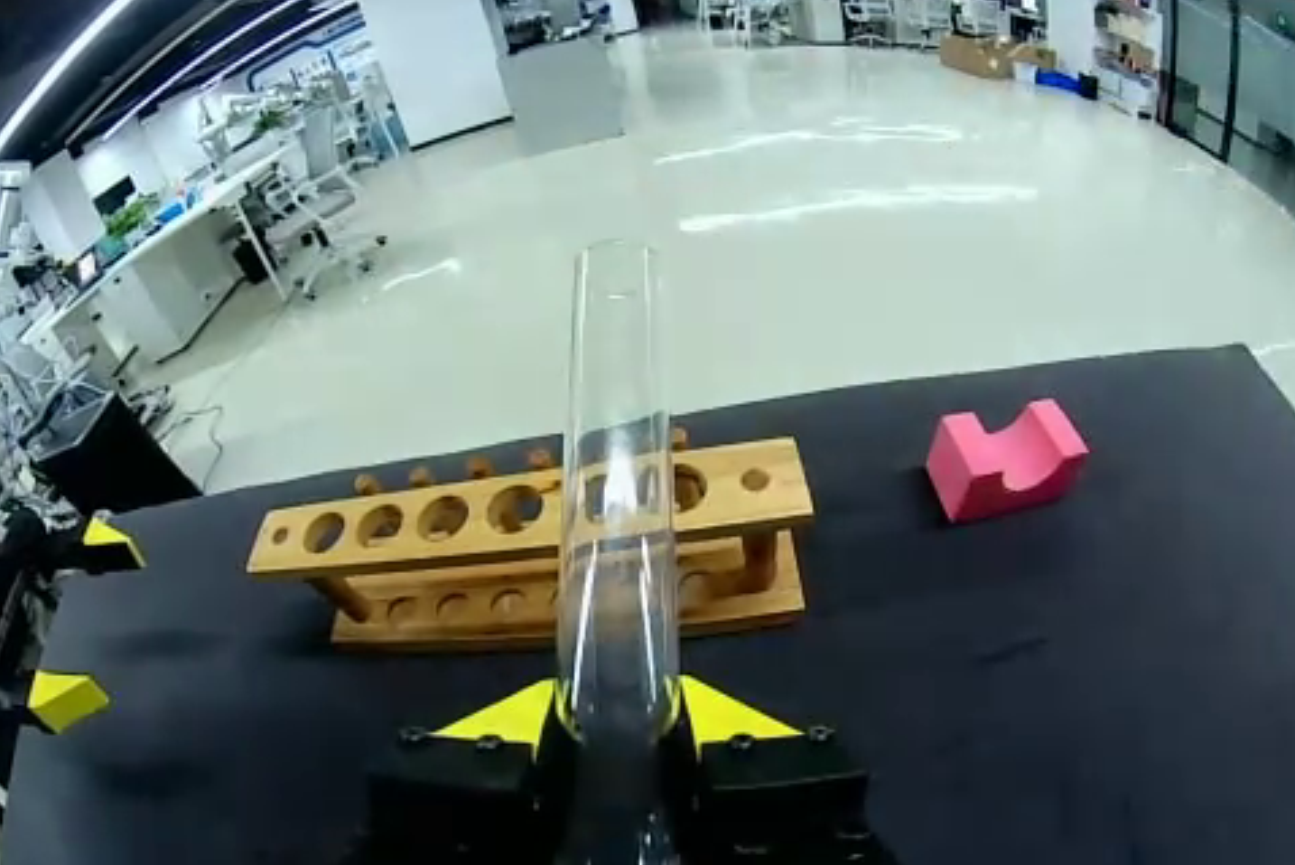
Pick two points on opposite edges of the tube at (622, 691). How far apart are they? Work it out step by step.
Real size: about 2.1 cm
Edge pixels: (559, 691), (678, 691)
Apparent size = 678 - 559 = 119 px
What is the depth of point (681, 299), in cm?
187.0
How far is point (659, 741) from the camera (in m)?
0.090
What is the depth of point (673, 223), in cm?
225.2
